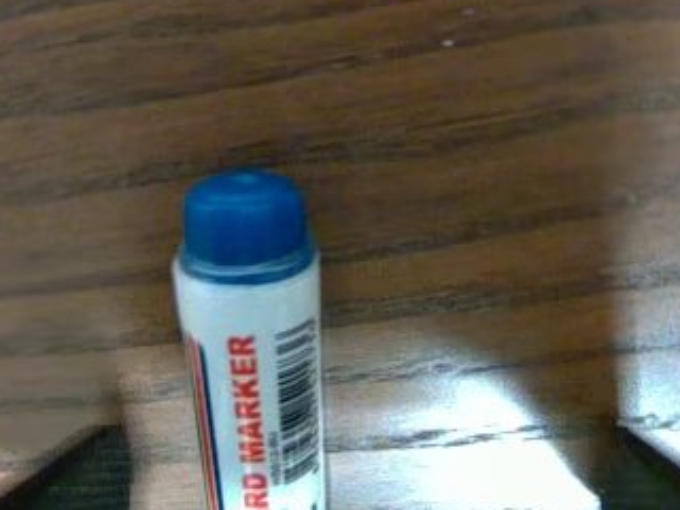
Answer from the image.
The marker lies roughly 1.0 in from the fingertips.
